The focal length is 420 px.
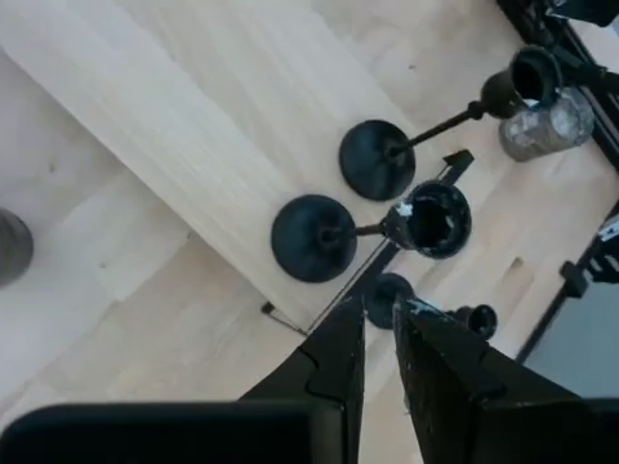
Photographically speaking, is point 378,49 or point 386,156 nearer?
point 386,156

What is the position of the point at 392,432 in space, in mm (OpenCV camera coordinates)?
(101, 243, 496)

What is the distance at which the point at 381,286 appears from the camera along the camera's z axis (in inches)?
19.50

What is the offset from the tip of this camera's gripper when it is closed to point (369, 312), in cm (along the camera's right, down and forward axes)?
(5.4, 7.5, 38.2)

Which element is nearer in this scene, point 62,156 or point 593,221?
point 62,156

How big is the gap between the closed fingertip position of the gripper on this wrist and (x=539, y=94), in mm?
154

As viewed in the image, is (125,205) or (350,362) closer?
(350,362)

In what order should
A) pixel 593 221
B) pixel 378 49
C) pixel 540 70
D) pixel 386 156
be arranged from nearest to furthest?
pixel 540 70 → pixel 386 156 → pixel 378 49 → pixel 593 221

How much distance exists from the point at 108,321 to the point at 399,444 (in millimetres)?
357

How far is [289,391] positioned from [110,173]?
1.368ft

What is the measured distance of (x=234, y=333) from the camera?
1.466 ft

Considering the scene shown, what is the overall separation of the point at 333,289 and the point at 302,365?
0.860ft

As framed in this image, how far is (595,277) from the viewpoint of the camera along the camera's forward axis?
0.84 meters

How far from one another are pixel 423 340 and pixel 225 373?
39.9cm

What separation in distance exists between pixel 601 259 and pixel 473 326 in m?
0.63

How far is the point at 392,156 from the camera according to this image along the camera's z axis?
1.072ft

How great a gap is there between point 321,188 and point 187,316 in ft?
0.68

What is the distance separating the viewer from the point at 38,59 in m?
0.28

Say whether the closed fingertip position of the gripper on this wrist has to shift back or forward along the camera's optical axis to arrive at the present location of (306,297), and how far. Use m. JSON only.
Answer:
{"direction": "forward", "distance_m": 0.214}

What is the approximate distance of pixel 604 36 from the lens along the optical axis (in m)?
0.65

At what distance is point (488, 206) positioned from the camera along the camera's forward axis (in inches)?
22.13

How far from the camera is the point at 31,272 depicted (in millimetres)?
396

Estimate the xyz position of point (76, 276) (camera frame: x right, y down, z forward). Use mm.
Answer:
(-219, 42, 406)

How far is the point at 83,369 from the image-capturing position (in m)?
0.40

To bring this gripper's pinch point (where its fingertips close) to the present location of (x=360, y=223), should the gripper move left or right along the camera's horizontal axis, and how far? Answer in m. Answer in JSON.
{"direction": "right", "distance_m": 0.025}

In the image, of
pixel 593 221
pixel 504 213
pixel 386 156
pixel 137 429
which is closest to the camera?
pixel 137 429

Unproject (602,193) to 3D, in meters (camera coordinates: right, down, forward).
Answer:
(0.471, -0.061, 0.635)
